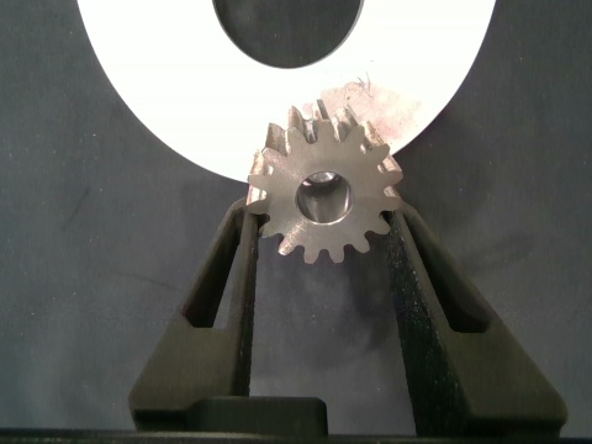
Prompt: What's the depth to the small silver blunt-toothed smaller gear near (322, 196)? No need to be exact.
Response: 13cm

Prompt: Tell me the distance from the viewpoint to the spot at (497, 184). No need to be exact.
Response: 17cm

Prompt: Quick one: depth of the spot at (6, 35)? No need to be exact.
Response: 14cm

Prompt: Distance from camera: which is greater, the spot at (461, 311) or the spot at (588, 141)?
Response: the spot at (588, 141)

